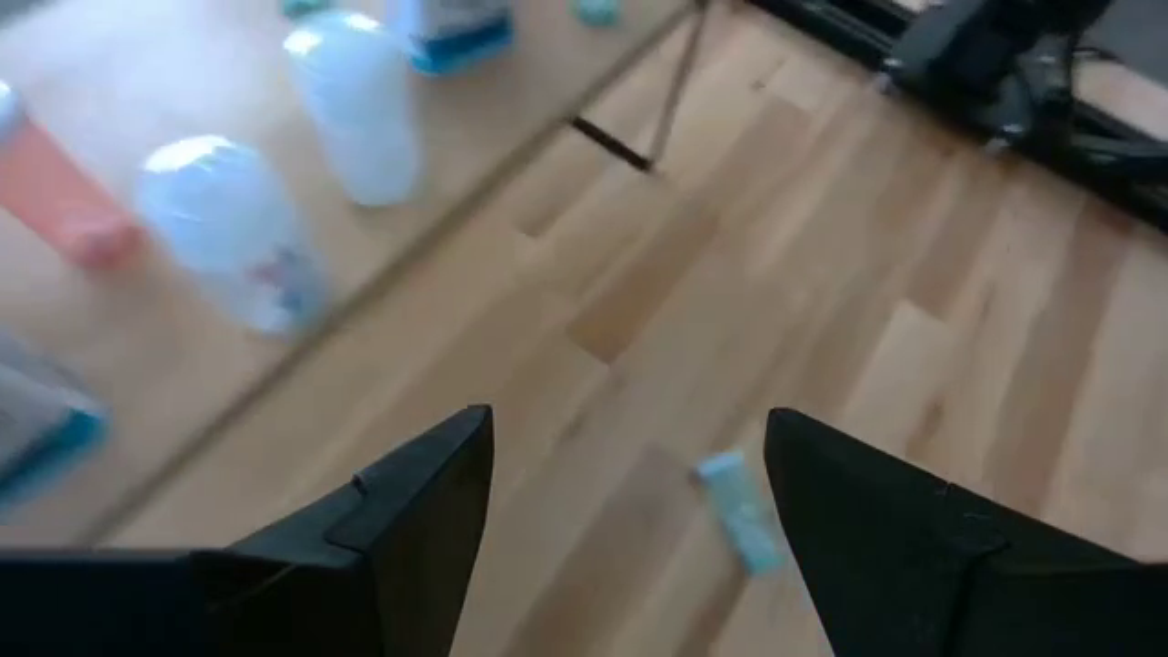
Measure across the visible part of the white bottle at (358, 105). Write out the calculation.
Real size ≈ 3.3 cm
Endpoints: (314, 124), (408, 86)
Apparent size = sqrt((408 - 314)^2 + (124 - 86)^2) = 101 px
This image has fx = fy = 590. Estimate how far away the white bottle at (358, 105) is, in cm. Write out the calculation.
Distance = focal length * real size / apparent size = 590 * 3.3 / 101 = 19.3 cm
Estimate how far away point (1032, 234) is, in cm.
45.4
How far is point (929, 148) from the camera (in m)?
0.481
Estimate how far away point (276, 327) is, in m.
0.196
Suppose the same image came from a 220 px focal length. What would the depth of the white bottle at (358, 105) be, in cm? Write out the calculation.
Distance = focal length * real size / apparent size = 220 * 3.3 / 101 = 7.2 cm
